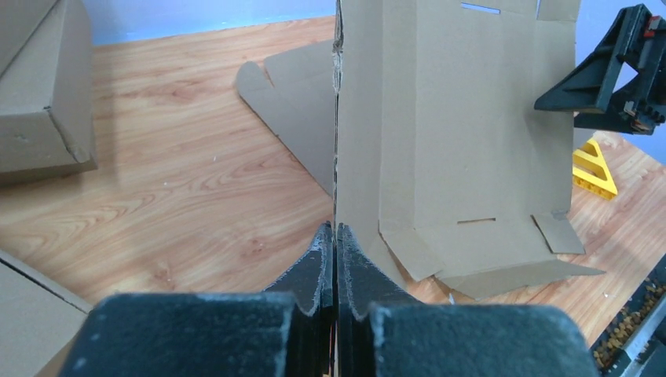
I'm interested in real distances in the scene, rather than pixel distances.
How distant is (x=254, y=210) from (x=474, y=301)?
25.9cm

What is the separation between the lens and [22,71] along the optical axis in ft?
0.917

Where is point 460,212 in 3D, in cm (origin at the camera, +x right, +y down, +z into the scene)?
(14.4, 2.4, 40.1)

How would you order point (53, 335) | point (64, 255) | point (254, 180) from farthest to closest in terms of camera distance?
point (254, 180), point (64, 255), point (53, 335)

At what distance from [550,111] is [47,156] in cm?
51.4

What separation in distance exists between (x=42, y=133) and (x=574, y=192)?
25.19 inches

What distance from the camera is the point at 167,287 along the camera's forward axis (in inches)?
12.37

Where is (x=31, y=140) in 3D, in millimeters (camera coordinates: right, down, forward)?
(-250, -41, 272)

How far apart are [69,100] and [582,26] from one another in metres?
0.844

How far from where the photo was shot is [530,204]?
1.433ft

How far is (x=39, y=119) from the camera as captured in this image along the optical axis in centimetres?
26.2

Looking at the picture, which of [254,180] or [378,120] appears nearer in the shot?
[378,120]

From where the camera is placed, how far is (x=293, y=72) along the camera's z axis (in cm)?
56.2

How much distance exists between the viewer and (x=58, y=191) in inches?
13.95

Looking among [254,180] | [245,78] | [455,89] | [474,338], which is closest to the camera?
[474,338]

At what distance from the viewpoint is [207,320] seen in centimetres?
3.2

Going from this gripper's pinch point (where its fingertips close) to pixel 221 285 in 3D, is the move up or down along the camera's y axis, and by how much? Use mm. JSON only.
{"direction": "down", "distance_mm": 72}

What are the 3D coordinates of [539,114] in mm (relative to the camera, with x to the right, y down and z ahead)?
(252, -98, 423)

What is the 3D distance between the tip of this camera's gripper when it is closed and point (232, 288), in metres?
0.216

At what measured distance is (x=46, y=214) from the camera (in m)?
0.336

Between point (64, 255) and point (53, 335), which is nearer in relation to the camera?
point (53, 335)

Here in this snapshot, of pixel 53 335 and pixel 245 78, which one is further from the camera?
pixel 245 78

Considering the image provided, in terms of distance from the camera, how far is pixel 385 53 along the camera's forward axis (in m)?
0.354

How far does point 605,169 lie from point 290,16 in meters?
0.627

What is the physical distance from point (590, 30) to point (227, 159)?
0.726 metres

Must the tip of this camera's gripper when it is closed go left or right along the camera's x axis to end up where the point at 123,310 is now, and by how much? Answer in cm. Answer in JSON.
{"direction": "left", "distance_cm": 2.0}

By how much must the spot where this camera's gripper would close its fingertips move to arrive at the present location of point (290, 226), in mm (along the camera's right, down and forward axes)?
(-52, 21, 230)
